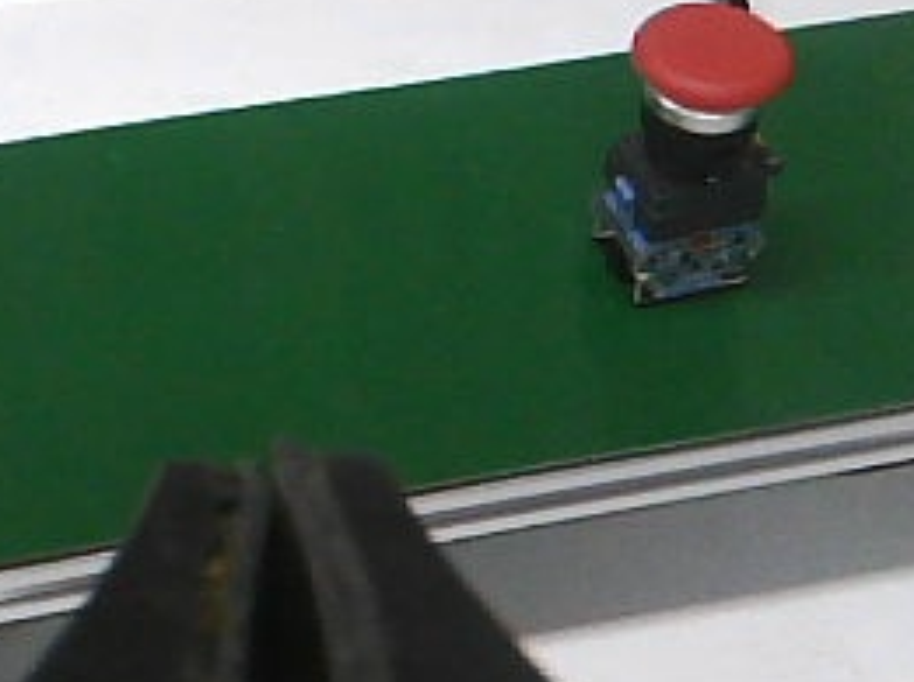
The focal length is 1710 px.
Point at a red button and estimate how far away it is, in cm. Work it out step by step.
Position in the image: (719, 61)
Edge pixels: (635, 59), (793, 59)
Size in pixels = 793 - 635 = 158 px
Actual size ≈ 3.7 cm
Depth = focal length * actual size / size in pixels = 1710 * 3.7 / 158 = 40.0 cm
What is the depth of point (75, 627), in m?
0.092
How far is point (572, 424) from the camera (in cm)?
42.4
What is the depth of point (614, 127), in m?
0.504
